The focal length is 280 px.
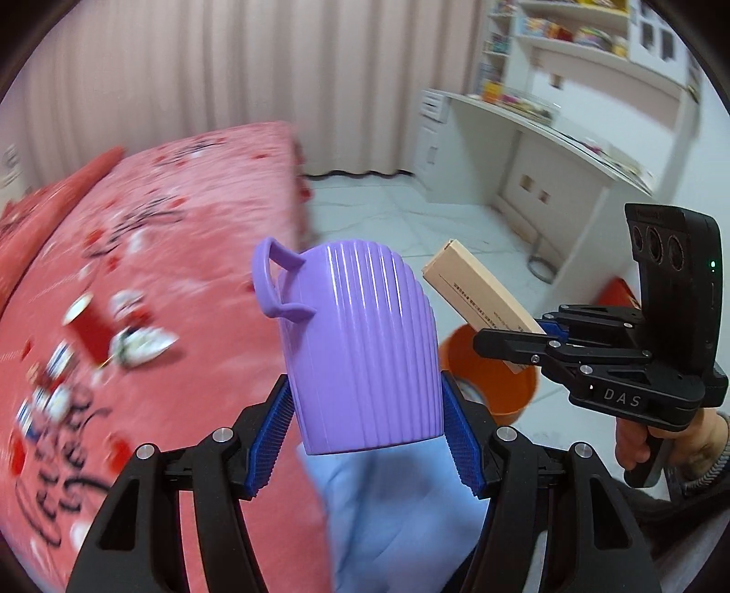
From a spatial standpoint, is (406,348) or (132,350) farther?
(132,350)

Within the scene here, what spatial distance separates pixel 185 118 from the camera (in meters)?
1.129

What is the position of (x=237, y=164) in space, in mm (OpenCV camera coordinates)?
(-365, -436, 675)

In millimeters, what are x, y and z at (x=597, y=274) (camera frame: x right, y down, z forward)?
(916, -155, 804)

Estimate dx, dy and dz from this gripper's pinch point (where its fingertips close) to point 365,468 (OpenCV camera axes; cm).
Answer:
(0.3, 10.3, 9.4)

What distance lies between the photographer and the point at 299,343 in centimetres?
9.1

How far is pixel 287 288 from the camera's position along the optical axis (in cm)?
9.9

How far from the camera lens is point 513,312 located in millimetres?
150

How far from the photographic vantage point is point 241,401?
261mm

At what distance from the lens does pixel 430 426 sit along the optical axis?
8.5 centimetres

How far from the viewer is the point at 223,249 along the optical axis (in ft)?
1.346

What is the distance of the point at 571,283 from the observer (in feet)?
2.670

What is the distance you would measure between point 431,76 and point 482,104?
2.273 ft

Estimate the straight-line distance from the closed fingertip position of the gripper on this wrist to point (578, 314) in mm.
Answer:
155

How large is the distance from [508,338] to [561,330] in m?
0.045

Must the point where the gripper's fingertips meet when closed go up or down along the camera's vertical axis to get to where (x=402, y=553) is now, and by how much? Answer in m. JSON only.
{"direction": "down", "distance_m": 0.168}

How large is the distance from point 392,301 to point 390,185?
190.4 cm

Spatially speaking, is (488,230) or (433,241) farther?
(488,230)

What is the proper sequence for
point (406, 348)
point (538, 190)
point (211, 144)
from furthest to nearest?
point (538, 190) → point (211, 144) → point (406, 348)

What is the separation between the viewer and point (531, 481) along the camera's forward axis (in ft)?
0.166

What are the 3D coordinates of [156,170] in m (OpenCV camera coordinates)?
(-0.759, -0.531, 0.726)

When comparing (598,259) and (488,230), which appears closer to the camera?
(598,259)

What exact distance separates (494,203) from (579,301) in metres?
1.079

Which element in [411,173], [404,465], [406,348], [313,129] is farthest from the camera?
[411,173]

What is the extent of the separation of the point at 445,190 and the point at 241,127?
1.236 metres

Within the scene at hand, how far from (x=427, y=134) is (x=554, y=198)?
2.757 ft

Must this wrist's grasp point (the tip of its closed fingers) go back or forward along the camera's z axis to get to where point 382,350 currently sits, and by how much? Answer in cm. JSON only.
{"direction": "back", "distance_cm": 4.5}
